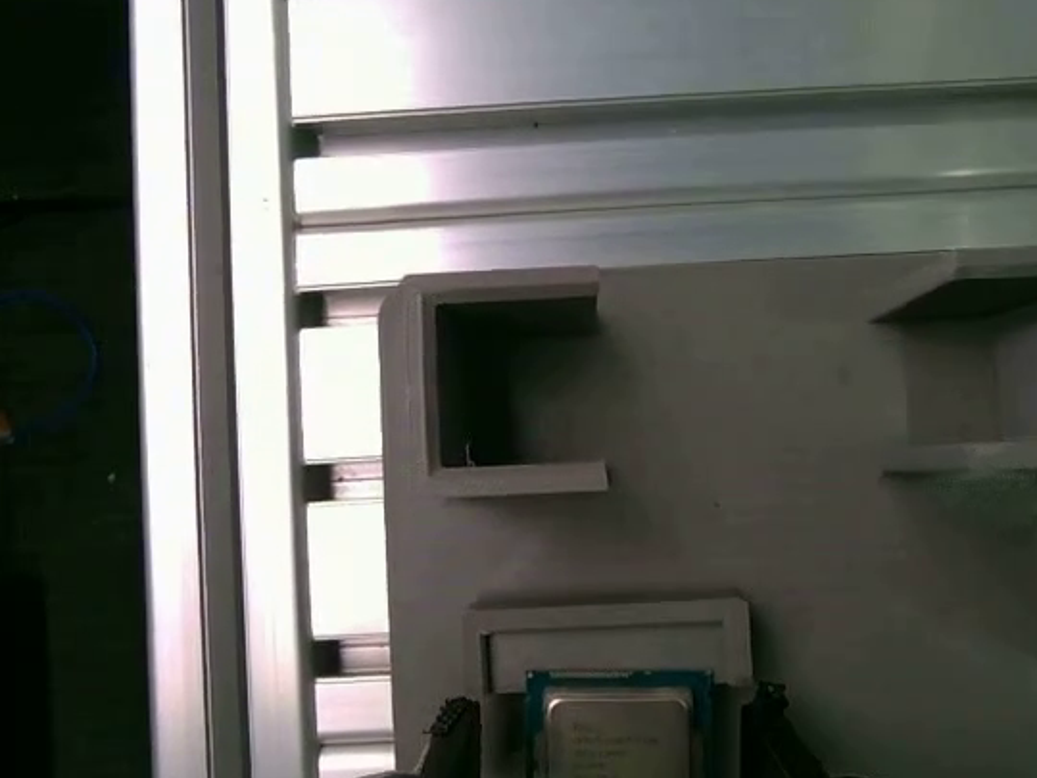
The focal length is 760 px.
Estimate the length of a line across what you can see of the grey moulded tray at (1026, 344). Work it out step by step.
True span: about 3.7 cm
Edge pixels: (1013, 252), (1023, 467)
Apparent span = sqrt((1023 - 1013)^2 + (467 - 252)^2) = 215 px
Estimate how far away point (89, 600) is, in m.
1.033
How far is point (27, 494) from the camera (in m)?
1.041
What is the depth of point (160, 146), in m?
0.177
